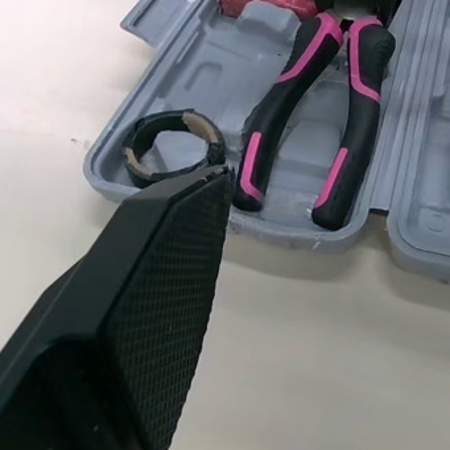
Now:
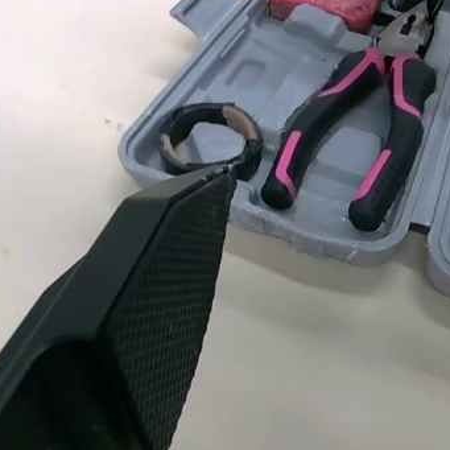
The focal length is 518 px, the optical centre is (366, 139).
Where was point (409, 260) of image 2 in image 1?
[372, 242]
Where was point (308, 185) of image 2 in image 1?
[273, 181]
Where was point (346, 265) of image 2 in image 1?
[314, 254]
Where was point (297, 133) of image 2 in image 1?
[258, 133]
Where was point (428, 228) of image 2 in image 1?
[386, 212]
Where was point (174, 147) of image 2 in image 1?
[139, 159]
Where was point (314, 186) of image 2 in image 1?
[279, 182]
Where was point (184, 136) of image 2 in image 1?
[147, 147]
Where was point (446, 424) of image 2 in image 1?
[417, 391]
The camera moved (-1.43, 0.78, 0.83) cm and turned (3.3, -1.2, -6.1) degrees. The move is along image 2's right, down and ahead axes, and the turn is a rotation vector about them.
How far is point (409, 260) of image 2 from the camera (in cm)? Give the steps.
Same point in image 1: (372, 242)
Lens distortion: small
Corrected for the turn = (372, 242) rotated by (-3.3, 1.2, 6.1) degrees = (370, 274)
Disparity in x = 370 - 409 = -39 px
Pixels from centre = 370 - 366 = 4 px
Depth = (focal length * move right - pixels from centre * move ahead) / disparity = (518 * (-1.43) - 4 * 0.83) / (-39) = (-740.74 - 3.32) / (-39) = -744.06 / (-39) = 19.1 cm
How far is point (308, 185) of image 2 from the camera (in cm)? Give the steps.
Same point in image 1: (273, 181)
Lens distortion: small
Corrected for the turn = (273, 181) rotated by (-3.3, 1.2, 6.1) degrees = (278, 201)
Disparity in x = 278 - 308 = -30 px
Pixels from centre = 278 - 366 = -88 px
Depth = (focal length * move right - pixels from centre * move ahead) / disparity = (518 * (-1.43) - (-88) * 0.83) / (-30) = (-740.74 - (-73.04)) / (-30) = -667.7 / (-30) = 22.3 cm
